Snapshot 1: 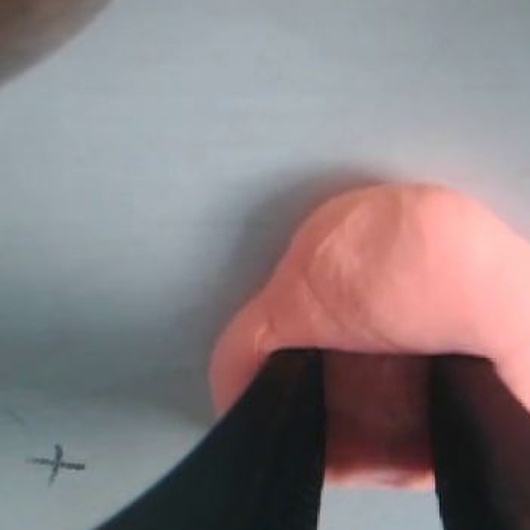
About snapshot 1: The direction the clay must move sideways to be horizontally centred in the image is left.
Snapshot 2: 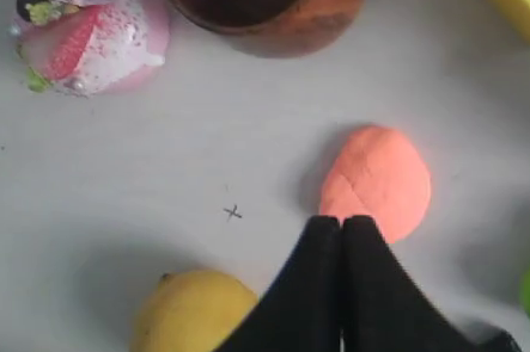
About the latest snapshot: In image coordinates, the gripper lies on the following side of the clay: left.
